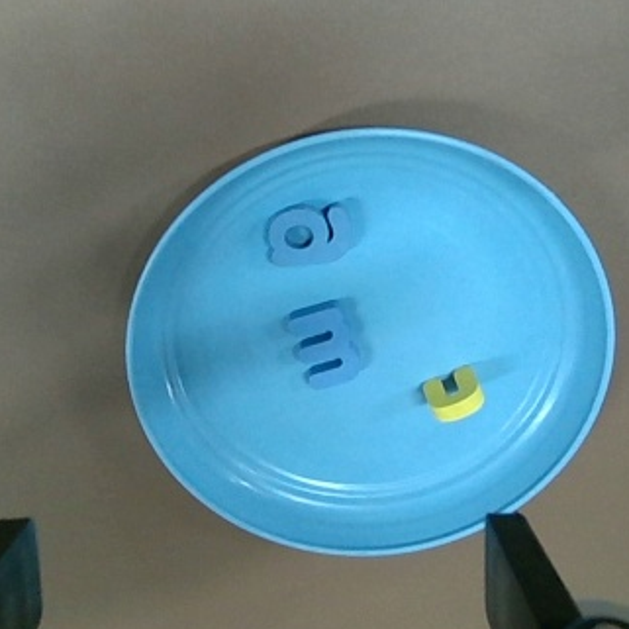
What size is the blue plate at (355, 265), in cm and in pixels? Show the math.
Actual size ≈ 19.6 cm
Edges: (128, 341), (614, 341)
Size in pixels = 614 - 128 = 486 px
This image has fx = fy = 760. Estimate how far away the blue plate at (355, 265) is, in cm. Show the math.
Depth = focal length · actual size / size in pixels = 760 · 19.6 / 486 = 30.7 cm
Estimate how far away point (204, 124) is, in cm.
29.6
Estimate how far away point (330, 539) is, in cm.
34.6
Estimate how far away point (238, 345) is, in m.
0.328
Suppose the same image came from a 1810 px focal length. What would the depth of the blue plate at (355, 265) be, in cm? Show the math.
Depth = focal length · actual size / size in pixels = 1810 · 19.6 / 486 = 73.0 cm
